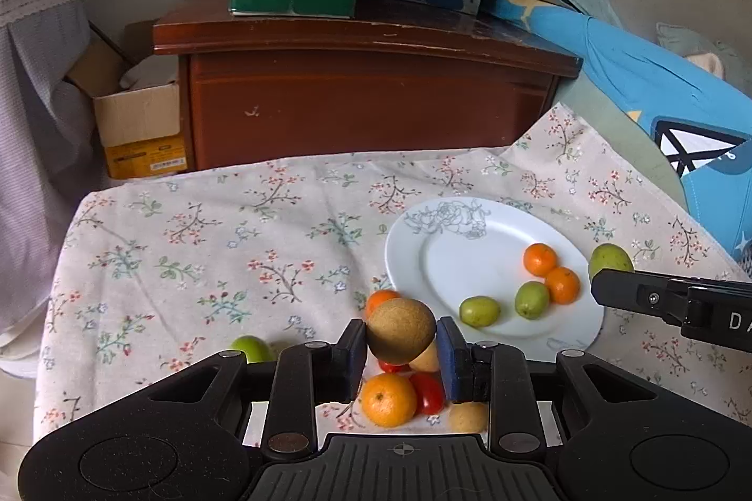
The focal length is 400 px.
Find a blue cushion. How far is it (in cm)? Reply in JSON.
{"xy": [695, 116], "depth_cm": 32.1}
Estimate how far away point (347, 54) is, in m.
0.360
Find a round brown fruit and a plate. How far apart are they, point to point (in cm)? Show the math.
Round brown fruit: at (402, 329), depth ≈ 13.8 cm
Plate: at (457, 259), depth ≈ 35.7 cm
Gap in the image plane ≈ 5.0 cm
Depth gap = 35.7 - 13.8 = 21.9 cm
Straight-line distance = sqrt(gap in the image plane^2 + depth gap^2) = sqrt(5.0^2 + 21.9^2) = 22.5 cm
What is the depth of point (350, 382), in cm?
10.7
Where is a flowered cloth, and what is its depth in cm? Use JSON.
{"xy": [193, 238], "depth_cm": 31.7}
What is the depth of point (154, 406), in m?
0.062
